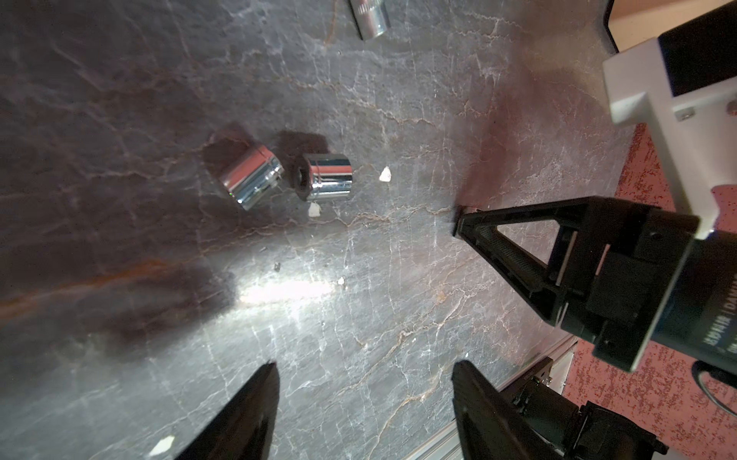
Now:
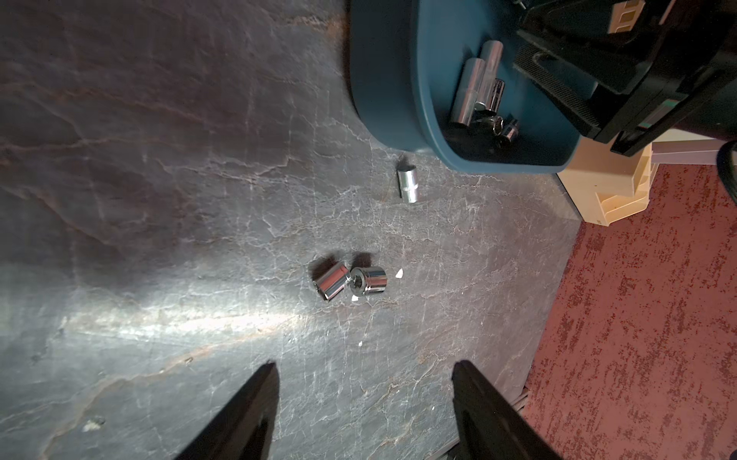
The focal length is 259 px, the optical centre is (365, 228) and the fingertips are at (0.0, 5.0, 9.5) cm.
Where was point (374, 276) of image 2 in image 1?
[325, 165]
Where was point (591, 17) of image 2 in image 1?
out of view
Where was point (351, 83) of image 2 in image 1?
out of view
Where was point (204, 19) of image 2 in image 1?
out of view
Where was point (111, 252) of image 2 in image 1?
out of view
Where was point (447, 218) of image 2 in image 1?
[451, 87]
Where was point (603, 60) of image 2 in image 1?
out of view
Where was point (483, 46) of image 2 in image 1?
out of view
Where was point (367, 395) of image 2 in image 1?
[368, 348]
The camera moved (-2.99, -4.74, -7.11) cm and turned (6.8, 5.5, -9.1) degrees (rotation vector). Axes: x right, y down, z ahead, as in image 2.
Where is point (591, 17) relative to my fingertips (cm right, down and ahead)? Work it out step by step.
Match in image 1: out of view, so can't triangulate
Depth ≈ 16.1 cm
Right of the camera ≈ 14.1 cm
Down from the camera ≈ -12.3 cm
Offset = (right, down, depth) - fingertips = (14.1, -12.3, 16.1) - (0.0, 5.0, 9.5) = (14.1, -17.3, 6.6) cm
Would the fingertips close on that exact spot? no
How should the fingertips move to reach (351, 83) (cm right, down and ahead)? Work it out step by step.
Match in image 1: out of view, so can't triangulate
Depth ≈ 14.6 cm
Right of the camera ≈ -0.8 cm
Down from the camera ≈ -7.7 cm
Offset = (right, down, depth) - fingertips = (-0.8, -7.7, 14.6) - (0.0, 5.0, 9.5) = (-0.8, -12.7, 5.1) cm
Would the fingertips close on that exact spot? no
